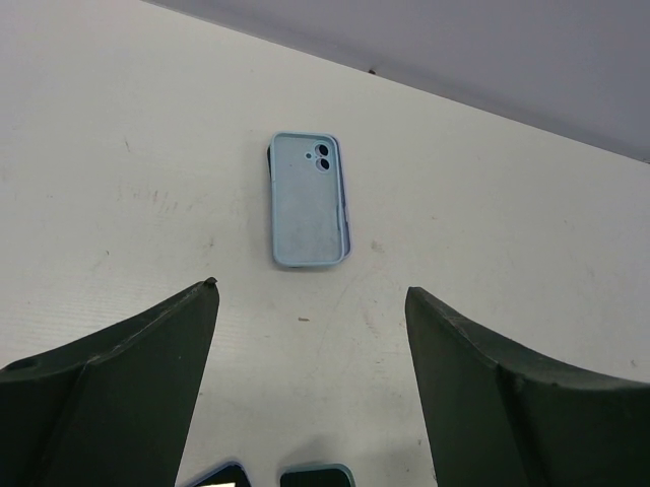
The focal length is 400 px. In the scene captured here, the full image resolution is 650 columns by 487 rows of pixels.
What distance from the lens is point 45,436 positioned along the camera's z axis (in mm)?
61

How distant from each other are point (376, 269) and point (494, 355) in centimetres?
39.3

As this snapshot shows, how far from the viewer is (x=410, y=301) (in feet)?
0.473

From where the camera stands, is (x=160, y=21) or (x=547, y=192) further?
(x=547, y=192)

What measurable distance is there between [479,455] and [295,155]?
40.8 centimetres

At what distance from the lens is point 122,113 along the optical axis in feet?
1.364

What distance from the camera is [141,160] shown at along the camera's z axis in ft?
1.342

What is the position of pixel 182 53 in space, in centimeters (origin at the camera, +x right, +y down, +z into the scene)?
(-16.4, -22.8, 46.2)

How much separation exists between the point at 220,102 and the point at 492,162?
0.403 m

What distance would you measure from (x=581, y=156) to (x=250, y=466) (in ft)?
2.346

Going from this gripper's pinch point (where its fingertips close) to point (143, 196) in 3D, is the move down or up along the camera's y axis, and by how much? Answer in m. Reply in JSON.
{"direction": "up", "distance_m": 0.069}

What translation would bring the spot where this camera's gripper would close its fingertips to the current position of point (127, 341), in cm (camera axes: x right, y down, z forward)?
(-3.9, 0.4, -5.9)

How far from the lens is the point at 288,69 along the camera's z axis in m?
0.513

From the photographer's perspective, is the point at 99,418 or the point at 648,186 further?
the point at 648,186

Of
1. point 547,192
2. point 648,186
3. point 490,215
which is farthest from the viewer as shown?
point 648,186

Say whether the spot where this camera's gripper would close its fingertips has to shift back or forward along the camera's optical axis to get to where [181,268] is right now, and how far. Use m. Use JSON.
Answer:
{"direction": "forward", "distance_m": 0.243}

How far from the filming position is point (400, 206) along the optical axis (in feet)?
1.692

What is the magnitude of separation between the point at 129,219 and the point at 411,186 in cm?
34.4

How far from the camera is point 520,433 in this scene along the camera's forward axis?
0.063 metres

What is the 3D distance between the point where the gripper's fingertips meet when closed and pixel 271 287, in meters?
0.278

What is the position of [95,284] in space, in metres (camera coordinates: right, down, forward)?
(-0.207, 0.033, 0.361)

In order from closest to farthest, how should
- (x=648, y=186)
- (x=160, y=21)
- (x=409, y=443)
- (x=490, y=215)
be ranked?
(x=409, y=443)
(x=160, y=21)
(x=490, y=215)
(x=648, y=186)

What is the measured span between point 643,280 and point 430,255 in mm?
428

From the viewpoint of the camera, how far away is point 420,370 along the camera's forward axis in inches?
4.98

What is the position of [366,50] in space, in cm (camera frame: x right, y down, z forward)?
(6.0, -27.4, 54.9)

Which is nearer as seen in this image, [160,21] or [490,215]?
[160,21]

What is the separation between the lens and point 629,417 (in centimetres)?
4.5
